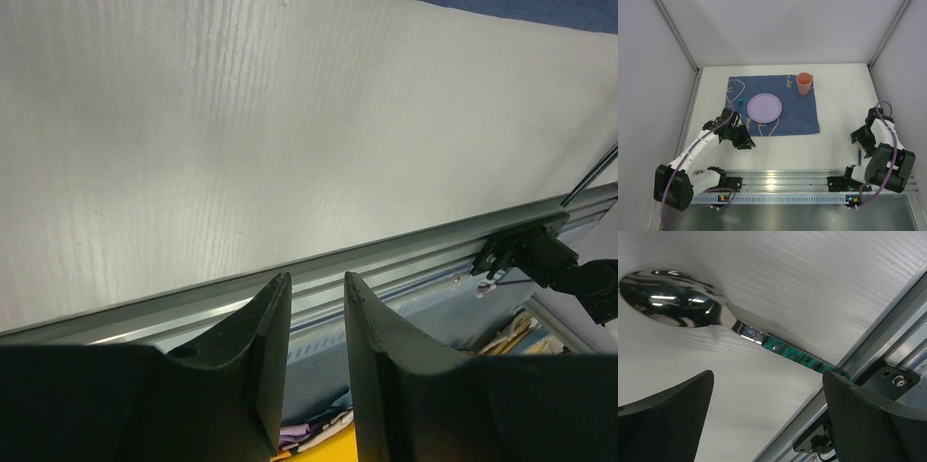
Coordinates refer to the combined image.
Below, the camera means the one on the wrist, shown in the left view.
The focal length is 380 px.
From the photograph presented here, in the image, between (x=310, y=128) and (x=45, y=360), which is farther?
(x=310, y=128)

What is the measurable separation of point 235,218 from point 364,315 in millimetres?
141

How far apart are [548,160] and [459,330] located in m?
0.411

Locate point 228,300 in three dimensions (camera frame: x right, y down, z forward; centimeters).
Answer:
(-6.1, 4.9, 27.0)

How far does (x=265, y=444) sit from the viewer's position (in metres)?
0.082

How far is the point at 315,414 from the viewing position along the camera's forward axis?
56.0cm

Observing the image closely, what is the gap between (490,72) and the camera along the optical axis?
0.830 ft

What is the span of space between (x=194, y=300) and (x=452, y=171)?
8.95 inches

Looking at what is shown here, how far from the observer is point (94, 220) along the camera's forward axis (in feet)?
0.574

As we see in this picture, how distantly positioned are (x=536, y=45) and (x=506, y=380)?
11.90 inches

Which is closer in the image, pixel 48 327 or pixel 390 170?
pixel 48 327

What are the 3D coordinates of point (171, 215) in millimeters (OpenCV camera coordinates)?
(-74, -8, 196)

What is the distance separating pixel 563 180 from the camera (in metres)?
0.477

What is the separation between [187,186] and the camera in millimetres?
189

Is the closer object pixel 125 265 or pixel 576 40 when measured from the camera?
pixel 125 265

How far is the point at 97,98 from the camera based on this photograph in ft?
0.463

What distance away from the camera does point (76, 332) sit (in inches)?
8.51
